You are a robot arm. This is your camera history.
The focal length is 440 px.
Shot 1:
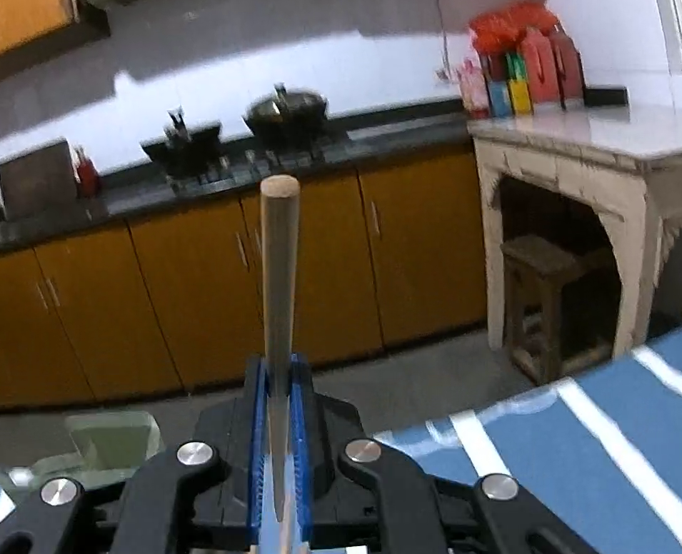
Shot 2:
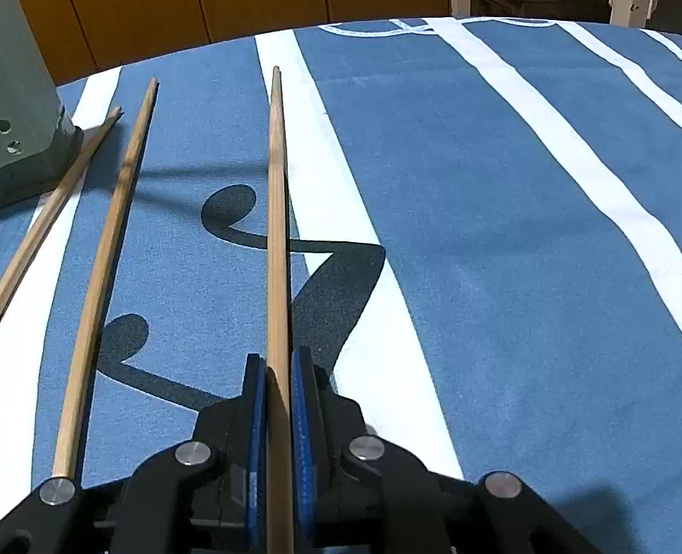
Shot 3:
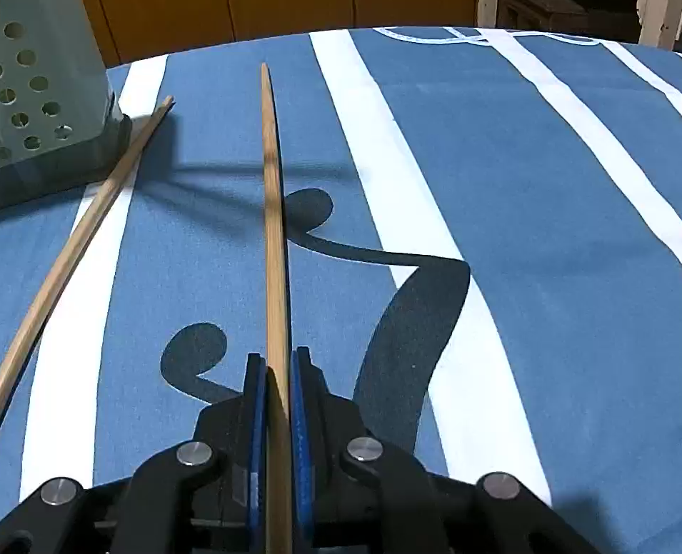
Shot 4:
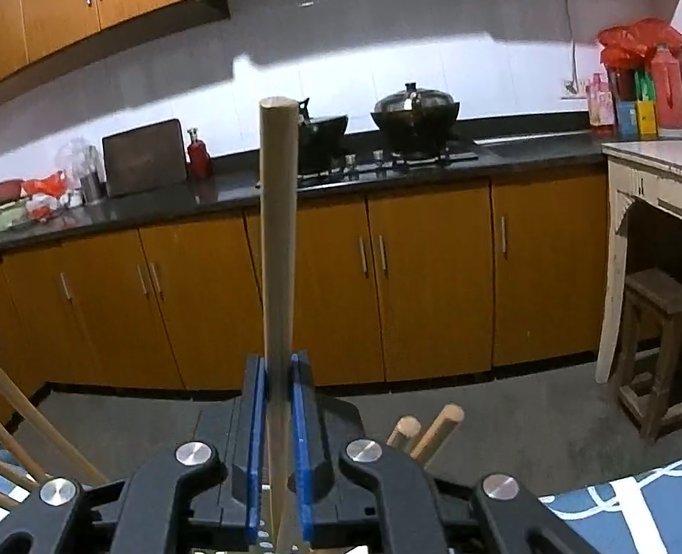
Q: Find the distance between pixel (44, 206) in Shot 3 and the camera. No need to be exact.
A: 0.2 m
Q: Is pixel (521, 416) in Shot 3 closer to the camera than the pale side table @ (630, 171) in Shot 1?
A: yep
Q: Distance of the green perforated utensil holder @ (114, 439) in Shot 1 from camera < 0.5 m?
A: yep
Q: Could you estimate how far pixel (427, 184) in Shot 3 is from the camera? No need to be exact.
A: 0.2 m
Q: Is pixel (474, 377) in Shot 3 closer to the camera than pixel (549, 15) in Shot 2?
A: yep
